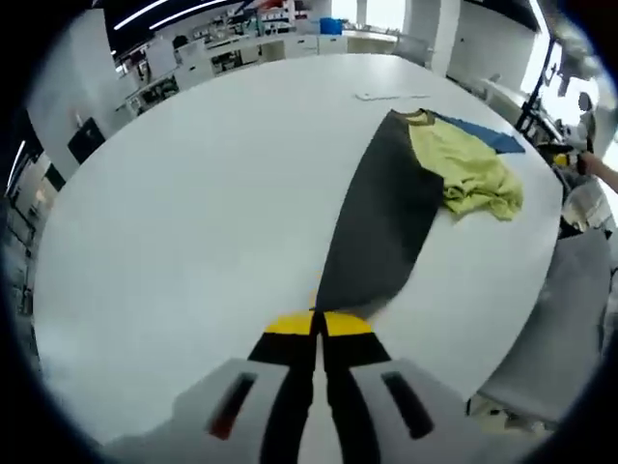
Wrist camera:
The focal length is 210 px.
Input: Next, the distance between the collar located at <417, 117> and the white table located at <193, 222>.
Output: ~50.3 cm.
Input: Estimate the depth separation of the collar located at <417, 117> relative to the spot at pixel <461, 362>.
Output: ~23.5 cm.
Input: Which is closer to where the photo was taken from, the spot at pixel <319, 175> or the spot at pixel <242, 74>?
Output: The spot at pixel <319, 175>.
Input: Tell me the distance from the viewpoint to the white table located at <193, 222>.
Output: ~25.6 cm.
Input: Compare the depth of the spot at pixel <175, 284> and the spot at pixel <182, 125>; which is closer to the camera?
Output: The spot at pixel <175, 284>.
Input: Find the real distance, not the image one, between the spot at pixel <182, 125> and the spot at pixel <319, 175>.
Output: ~44.9 cm.
